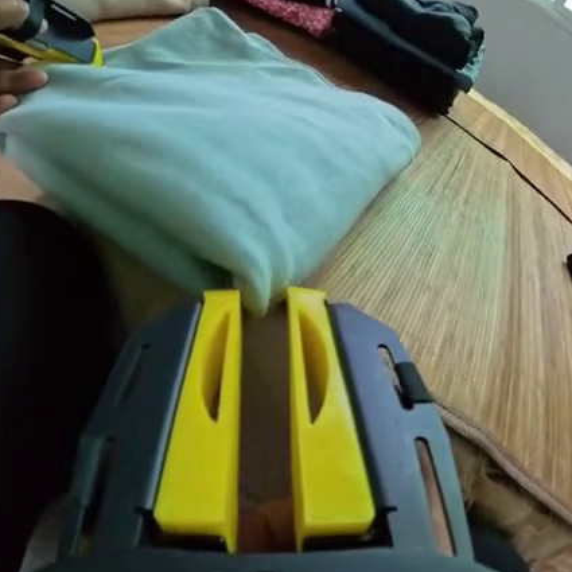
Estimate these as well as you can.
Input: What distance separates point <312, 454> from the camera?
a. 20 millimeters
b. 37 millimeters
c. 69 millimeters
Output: c
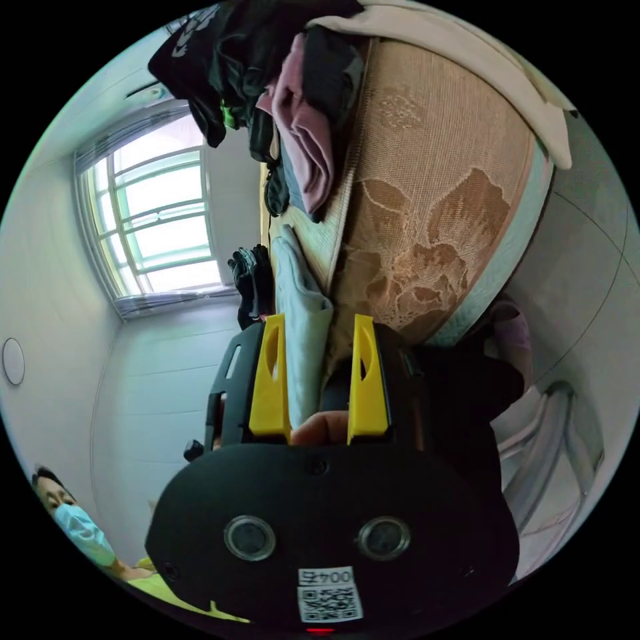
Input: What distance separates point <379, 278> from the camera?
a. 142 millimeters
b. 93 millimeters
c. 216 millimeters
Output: a
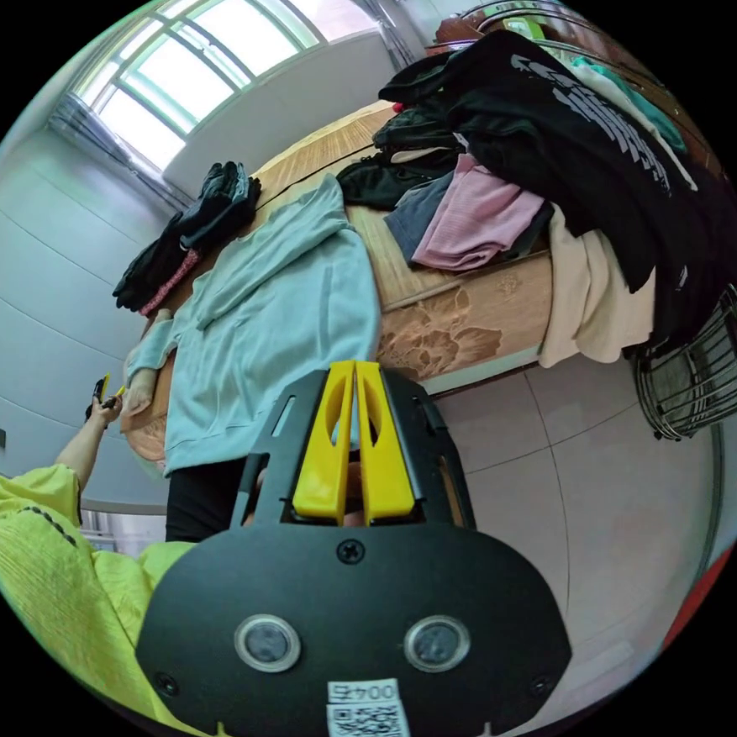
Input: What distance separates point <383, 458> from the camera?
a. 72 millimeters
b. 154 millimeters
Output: a
